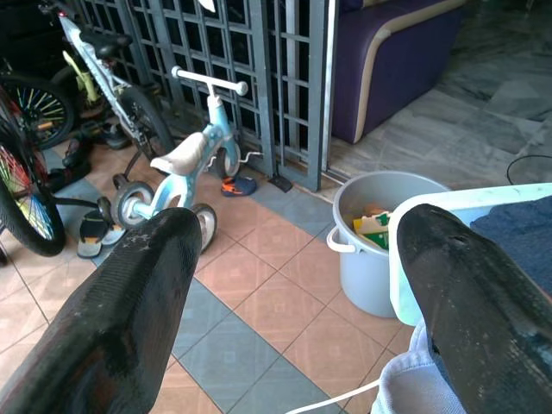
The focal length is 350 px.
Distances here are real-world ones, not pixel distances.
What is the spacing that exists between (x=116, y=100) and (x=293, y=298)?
101.7 centimetres

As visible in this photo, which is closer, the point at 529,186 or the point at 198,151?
the point at 529,186

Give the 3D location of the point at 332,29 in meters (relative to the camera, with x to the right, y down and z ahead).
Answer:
(0.164, -0.538, 1.069)

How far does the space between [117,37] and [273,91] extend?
0.601 m

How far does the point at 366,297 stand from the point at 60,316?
0.918 meters

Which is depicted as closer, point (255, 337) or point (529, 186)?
point (529, 186)

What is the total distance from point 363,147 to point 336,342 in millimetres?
871

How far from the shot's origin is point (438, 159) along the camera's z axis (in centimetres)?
141.6

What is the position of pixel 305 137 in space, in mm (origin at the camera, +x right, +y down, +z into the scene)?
(101, -256, 1310)

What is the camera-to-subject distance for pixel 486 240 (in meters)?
0.074

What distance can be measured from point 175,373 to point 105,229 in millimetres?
579

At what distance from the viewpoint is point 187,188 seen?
1143mm

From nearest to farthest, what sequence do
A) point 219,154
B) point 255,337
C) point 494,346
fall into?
point 494,346, point 255,337, point 219,154

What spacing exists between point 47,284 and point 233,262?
57.6 cm

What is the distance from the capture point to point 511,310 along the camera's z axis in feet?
0.197

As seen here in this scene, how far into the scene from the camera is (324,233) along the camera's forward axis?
1176 mm

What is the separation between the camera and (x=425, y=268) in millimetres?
87

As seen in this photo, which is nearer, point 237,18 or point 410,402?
point 410,402

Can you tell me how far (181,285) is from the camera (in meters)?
0.085

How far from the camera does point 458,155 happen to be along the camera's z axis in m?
1.428

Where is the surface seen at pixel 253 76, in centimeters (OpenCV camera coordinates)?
(-8.9, -45.4, 122.8)

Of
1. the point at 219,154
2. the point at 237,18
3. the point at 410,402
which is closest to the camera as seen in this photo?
the point at 410,402

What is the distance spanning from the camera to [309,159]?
4.085ft
